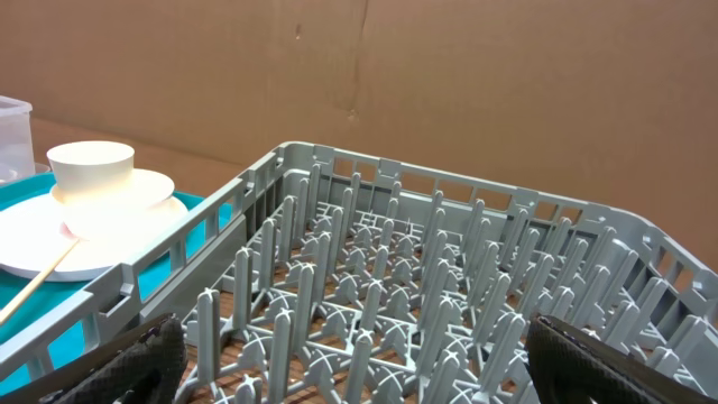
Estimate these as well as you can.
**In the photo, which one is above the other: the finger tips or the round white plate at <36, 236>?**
The round white plate at <36, 236>.

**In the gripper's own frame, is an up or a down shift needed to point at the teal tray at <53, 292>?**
Down.

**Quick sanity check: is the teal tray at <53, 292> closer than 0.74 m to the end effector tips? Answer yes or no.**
Yes.

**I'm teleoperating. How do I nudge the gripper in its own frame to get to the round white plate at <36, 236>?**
Left by 31.6 cm; down by 10.9 cm; forward by 23.5 cm.

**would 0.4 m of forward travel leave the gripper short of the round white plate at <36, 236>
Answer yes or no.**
No.

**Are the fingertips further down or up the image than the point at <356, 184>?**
Down.

